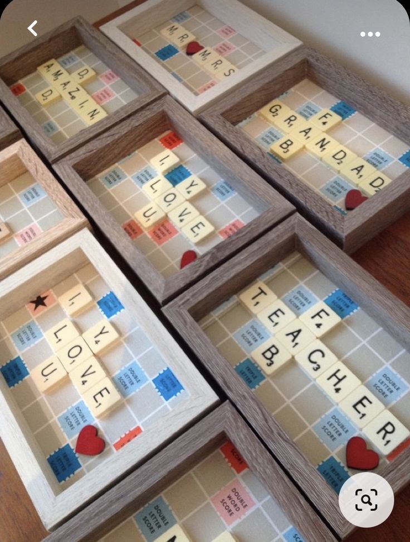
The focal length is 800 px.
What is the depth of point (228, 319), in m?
0.456
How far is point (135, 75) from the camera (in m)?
0.551
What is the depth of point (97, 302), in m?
0.479
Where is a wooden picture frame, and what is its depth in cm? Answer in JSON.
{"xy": [206, 151], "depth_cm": 50.2}
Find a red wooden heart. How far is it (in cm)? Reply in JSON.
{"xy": [360, 455], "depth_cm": 40.1}
